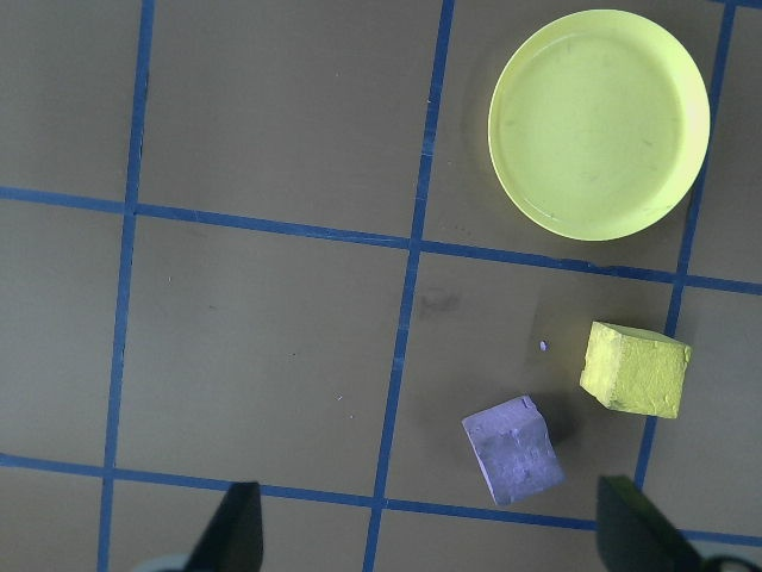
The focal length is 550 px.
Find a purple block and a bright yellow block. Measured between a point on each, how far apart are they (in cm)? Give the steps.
Purple block: at (508, 440), depth ≈ 45.3 cm
Bright yellow block: at (634, 374), depth ≈ 43.3 cm
Offset in the image plane ≈ 11.0 cm
Depth offset = 45.3 − 43.3 = 2.0 cm
Total distance = √(offset in the image plane² + depth offset²) = √(11.0² + 2.0²) = 11.2 cm
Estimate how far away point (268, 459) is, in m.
0.50
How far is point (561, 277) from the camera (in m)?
0.48
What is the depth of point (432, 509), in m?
0.51
